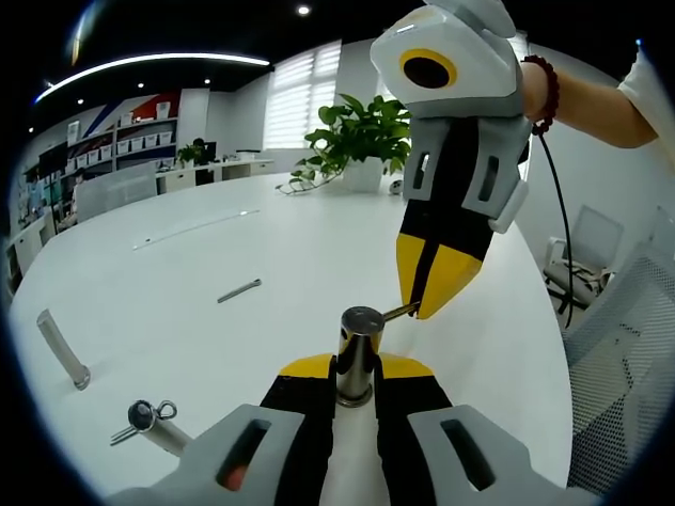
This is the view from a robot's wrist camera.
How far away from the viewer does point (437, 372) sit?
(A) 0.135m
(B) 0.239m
A

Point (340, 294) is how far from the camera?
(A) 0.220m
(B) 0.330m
A

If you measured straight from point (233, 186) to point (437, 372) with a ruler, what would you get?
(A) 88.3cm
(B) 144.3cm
A

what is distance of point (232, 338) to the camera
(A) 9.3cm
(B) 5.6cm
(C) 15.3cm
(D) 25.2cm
C

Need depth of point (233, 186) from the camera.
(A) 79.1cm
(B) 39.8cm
A

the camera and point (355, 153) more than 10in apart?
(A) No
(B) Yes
B

